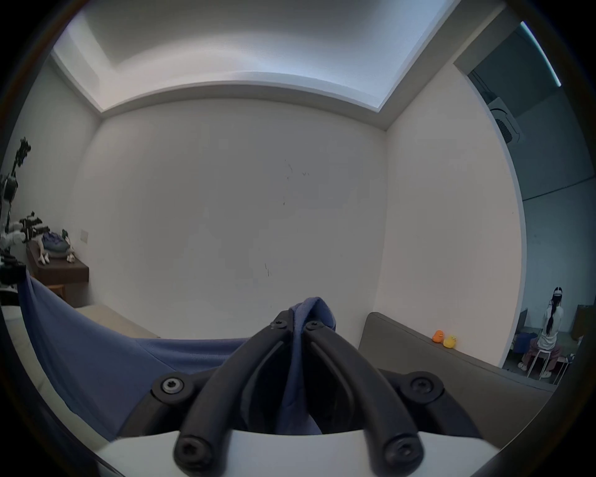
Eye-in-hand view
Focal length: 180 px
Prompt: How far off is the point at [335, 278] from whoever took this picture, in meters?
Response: 0.984 meters

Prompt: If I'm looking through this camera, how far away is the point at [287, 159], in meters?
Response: 1.034 meters

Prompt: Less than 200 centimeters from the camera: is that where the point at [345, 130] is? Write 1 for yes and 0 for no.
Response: 1

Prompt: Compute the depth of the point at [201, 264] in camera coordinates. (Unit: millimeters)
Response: 876 millimeters

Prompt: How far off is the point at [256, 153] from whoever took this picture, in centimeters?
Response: 100.6 centimeters

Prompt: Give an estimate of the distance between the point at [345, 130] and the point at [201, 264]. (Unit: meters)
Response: 1.347 meters

